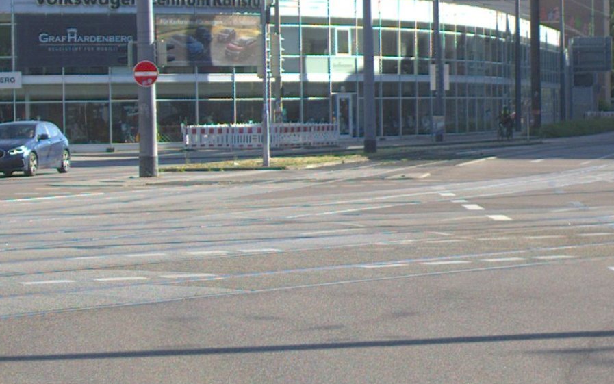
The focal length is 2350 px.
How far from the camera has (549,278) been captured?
21.4 metres

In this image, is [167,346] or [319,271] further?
[319,271]

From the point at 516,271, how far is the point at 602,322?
178 inches

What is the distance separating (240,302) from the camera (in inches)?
751

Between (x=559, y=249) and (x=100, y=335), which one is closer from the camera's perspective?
(x=100, y=335)

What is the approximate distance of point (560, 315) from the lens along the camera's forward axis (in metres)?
18.3

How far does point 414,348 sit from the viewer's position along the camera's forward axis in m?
15.9

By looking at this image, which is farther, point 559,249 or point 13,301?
point 559,249

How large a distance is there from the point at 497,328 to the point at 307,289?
3.02 meters

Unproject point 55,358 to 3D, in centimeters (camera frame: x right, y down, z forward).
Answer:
(-160, 106, 1495)

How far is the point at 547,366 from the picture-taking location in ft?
49.1

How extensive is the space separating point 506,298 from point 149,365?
5.43 m

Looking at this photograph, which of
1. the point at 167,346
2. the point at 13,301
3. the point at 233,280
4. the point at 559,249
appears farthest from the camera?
the point at 559,249

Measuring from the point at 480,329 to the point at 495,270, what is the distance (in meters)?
5.32

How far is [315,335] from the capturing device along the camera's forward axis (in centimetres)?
1663

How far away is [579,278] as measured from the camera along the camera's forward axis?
21.4 m

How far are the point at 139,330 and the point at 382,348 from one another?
1986mm

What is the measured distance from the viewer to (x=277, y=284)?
68.1 feet

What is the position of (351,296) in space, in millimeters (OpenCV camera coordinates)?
(374, 870, 19629)

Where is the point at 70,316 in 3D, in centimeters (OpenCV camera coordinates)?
(-181, 95, 1795)

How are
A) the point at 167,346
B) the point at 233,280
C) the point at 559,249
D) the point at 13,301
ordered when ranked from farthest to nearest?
the point at 559,249, the point at 233,280, the point at 13,301, the point at 167,346

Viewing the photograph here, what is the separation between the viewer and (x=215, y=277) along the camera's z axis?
2183cm

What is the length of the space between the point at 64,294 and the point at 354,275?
3118 mm
